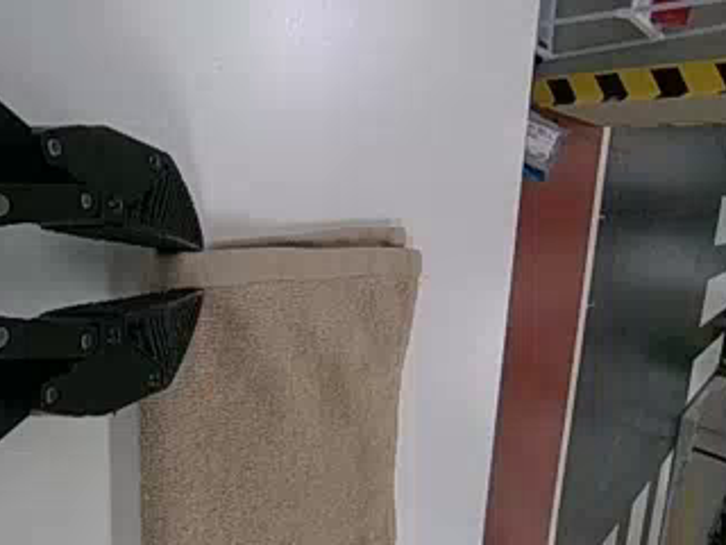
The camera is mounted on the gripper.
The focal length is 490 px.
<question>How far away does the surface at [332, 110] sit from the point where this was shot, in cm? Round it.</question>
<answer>26 centimetres from the camera.</answer>
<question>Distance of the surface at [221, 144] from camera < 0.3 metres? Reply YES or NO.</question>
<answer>YES</answer>
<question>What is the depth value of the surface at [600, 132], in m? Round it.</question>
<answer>Its depth is about 2.63 metres.</answer>
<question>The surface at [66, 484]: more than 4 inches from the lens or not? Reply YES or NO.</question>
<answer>YES</answer>
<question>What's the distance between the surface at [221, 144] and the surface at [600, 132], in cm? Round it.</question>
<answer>Around 285 centimetres.</answer>
